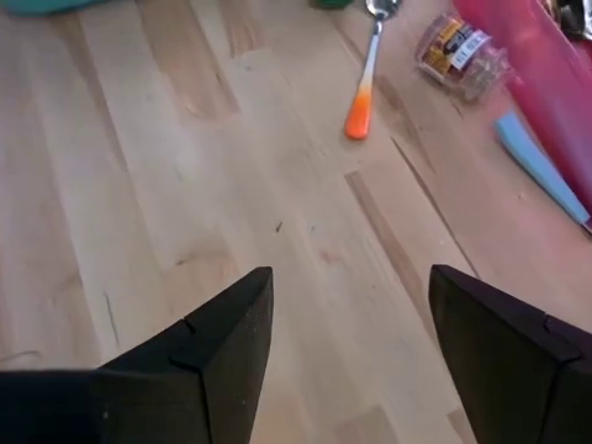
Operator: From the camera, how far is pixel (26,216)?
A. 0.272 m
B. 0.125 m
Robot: A
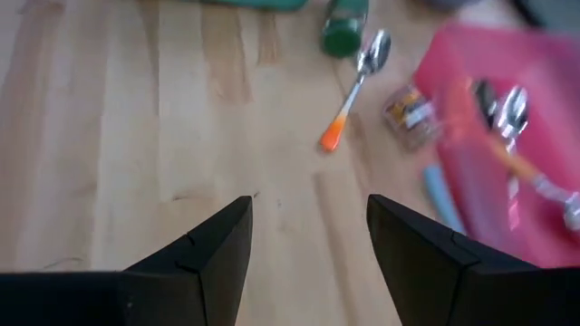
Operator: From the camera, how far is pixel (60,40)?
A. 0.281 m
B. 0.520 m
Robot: A
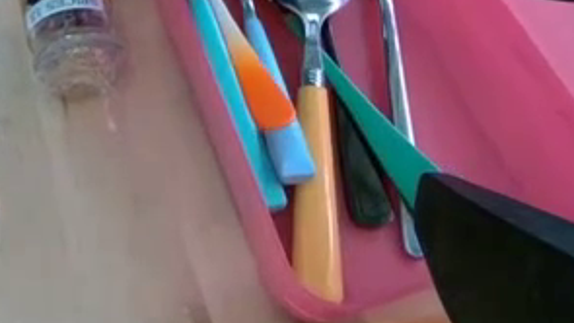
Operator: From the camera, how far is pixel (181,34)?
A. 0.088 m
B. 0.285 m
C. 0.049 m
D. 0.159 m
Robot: B
